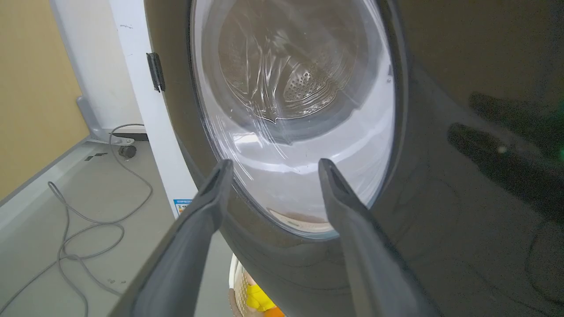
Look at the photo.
Pixel (52,93) — depth? Tell me briefly.
Answer:
Judging by eye, pixel (52,93) is 75.7 centimetres from the camera.
Pixel (91,63) — depth? Tell me briefly.
Answer:
Judging by eye, pixel (91,63) is 84.9 centimetres from the camera.
Pixel (135,62) — depth? Tell me briefly.
Answer:
Judging by eye, pixel (135,62) is 37.3 centimetres from the camera.
Pixel (76,25) — depth? Tell me briefly.
Answer:
Judging by eye, pixel (76,25) is 76.5 centimetres from the camera.
Pixel (78,114) — depth? Tell me briefly.
Answer:
Judging by eye, pixel (78,114) is 87.3 centimetres from the camera.
